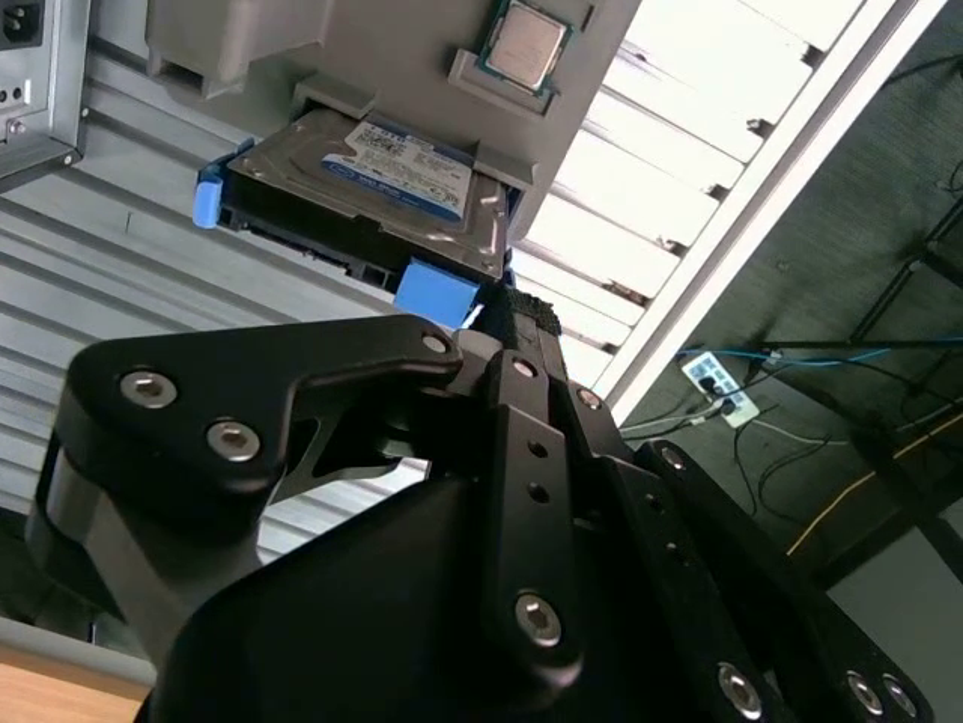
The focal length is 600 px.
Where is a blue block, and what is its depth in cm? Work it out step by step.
Position in the image: (437, 294)
Edge pixels: (402, 281), (469, 308)
Span in pixels = sqrt((469 - 402)**2 + (308 - 281)**2) = 72 px
Real span ~ 2.6 cm
Distance from the camera = focal length * real span / span in pixels = 600 * 2.6 / 72 = 21.7 cm
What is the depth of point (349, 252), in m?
0.213
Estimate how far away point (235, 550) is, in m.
0.071
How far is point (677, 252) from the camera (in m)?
0.374
